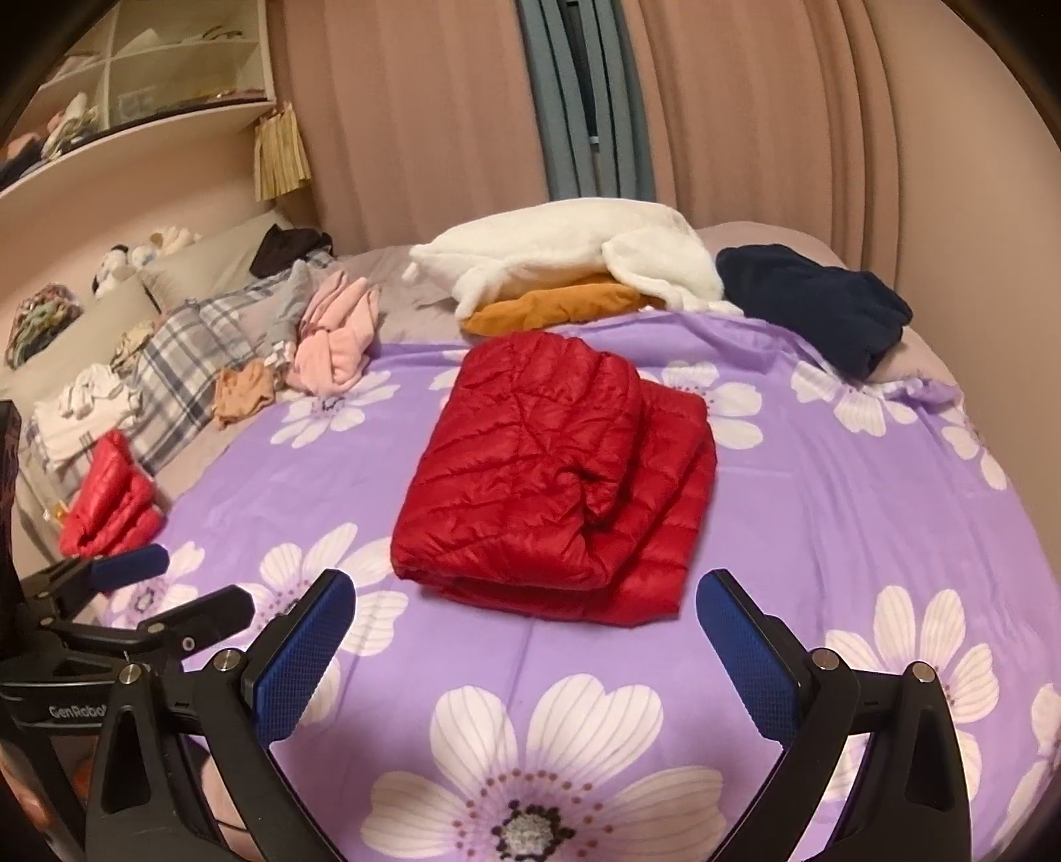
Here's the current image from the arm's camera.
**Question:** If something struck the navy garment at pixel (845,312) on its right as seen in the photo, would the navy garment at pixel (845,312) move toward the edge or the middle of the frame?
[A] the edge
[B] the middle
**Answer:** B

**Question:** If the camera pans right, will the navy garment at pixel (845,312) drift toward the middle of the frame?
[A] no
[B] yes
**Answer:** B

